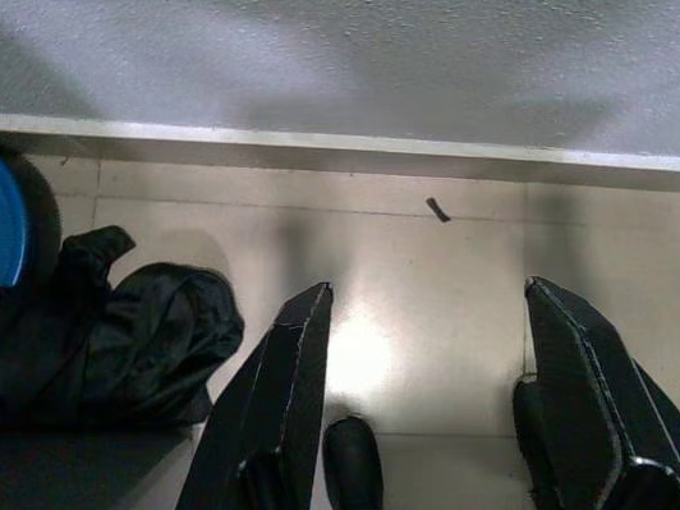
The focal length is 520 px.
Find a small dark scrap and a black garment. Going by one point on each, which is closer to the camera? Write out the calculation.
Small dark scrap: pixel (432, 203), depth ~ 71.0 cm
Black garment: pixel (72, 350), depth ~ 55.9 cm
Depths: 55.9 < 71.0
Closer to the camera: black garment
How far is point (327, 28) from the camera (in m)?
0.37
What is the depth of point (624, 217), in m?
0.73
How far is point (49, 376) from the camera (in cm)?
53.6
